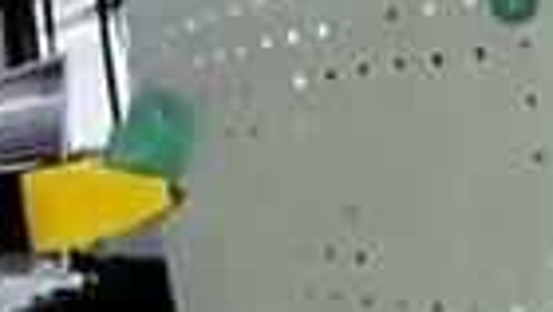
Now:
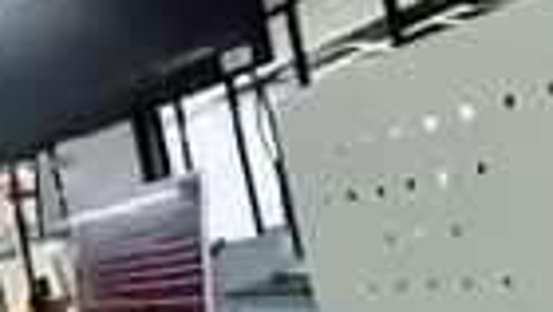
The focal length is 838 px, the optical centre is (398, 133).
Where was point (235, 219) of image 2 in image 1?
[95, 116]
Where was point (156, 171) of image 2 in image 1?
[22, 57]
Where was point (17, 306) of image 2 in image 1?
out of view
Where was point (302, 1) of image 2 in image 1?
out of view
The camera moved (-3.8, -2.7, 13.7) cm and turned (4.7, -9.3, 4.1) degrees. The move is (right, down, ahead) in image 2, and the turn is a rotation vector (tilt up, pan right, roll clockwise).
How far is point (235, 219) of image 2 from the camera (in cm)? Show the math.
Same point in image 1: (95, 116)
Lens distortion: too large to triangulate
Depth by eye ~ 485.6 cm
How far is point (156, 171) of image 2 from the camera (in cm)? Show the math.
Same point in image 1: (22, 57)
Lens distortion: too large to triangulate
Depth by eye ~ 89.3 cm
